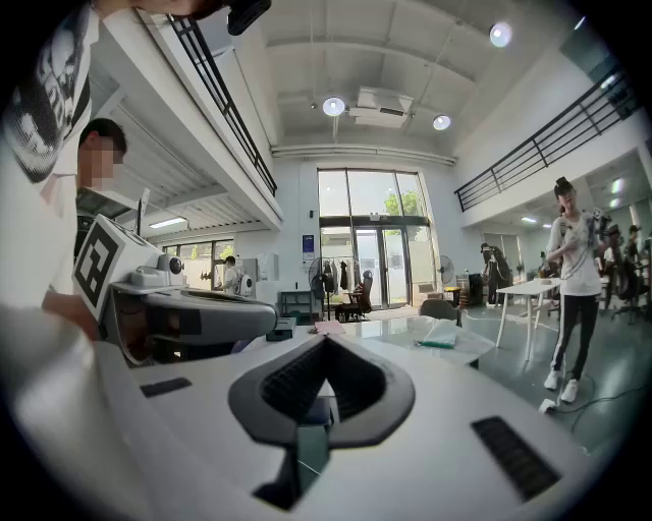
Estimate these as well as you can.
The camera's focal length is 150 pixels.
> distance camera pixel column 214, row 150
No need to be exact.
~125 centimetres
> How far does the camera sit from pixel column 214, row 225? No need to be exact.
~376 centimetres
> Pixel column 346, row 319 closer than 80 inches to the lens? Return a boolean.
false
